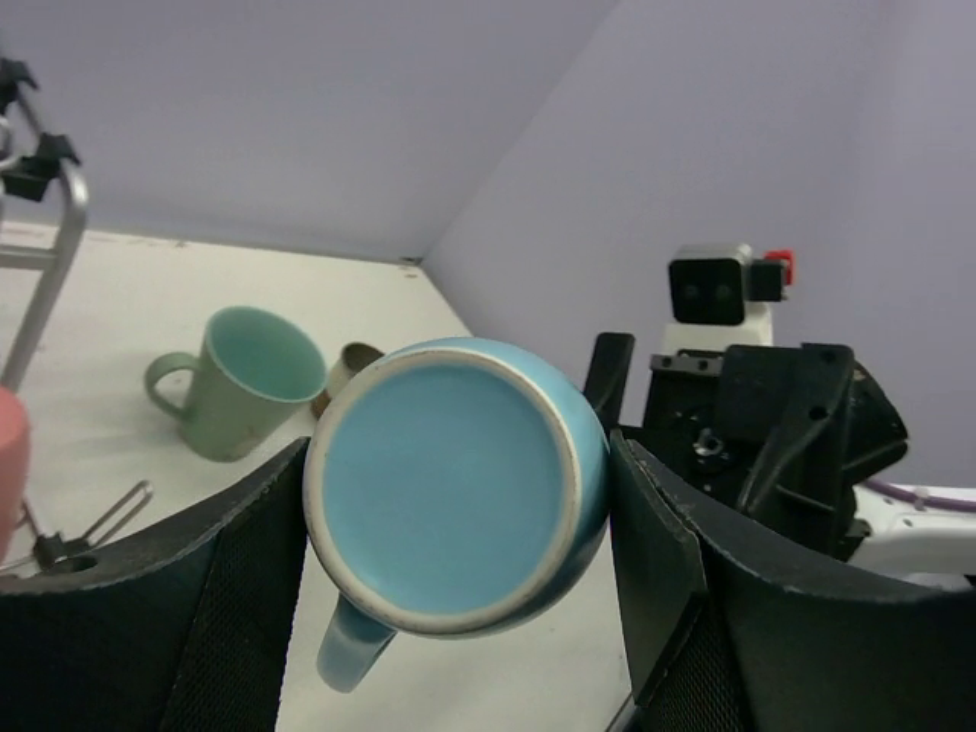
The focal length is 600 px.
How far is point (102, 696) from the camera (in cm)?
7.5
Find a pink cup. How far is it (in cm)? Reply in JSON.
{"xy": [16, 430], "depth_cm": 28.0}
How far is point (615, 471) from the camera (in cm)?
13.1
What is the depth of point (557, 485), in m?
0.118
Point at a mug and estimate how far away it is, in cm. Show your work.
Pixel: (455, 484)
Edge pixels: (307, 522), (606, 496)
Span in the image = sqrt((606 - 307)**2 + (522 - 496)**2) = 300 px
Actual span ~ 6.3 cm
Distance from the camera = focal length * actual span / span in the image = 600 * 6.3 / 300 = 12.6 cm
